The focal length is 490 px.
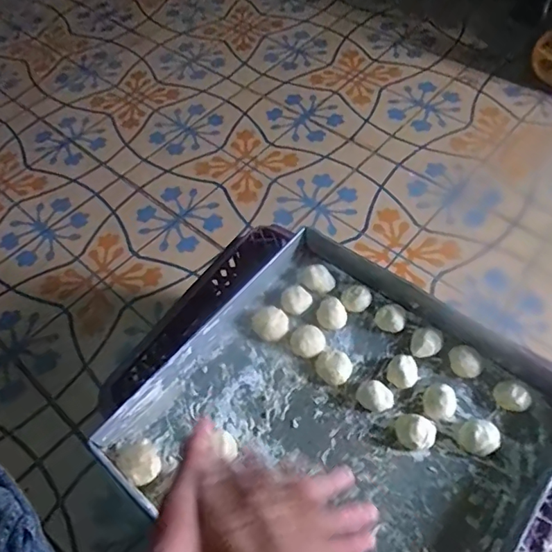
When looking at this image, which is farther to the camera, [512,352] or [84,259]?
[84,259]

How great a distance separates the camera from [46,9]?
5.887ft

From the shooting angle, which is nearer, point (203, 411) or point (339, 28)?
point (203, 411)

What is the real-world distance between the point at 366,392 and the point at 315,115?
976 mm

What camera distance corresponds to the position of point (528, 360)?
0.668m

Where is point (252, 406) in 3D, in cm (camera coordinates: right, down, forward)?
(-3.2, 18.0, 67.7)

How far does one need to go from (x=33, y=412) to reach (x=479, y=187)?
115.8 centimetres

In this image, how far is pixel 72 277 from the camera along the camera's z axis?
1166mm

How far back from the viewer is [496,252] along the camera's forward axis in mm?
1143

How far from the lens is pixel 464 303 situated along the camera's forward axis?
106.8 cm

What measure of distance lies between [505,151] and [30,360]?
126.9cm

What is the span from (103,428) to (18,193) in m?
0.990

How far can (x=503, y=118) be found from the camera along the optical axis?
1.369 meters

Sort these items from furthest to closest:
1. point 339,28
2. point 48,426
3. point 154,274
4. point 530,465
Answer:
point 339,28
point 154,274
point 48,426
point 530,465

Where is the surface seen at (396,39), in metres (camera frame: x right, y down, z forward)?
(0.397, -0.780, 1.623)

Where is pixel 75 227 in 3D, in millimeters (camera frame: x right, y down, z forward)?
(-507, -124, 1242)

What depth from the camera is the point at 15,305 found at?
1142mm

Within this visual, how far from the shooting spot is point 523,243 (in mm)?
1153

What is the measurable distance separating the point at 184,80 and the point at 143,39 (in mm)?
258

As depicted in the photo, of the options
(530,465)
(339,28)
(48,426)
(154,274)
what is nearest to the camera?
(530,465)

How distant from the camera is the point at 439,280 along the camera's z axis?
1107mm

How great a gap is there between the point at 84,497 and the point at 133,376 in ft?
1.115

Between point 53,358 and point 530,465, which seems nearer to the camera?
point 530,465
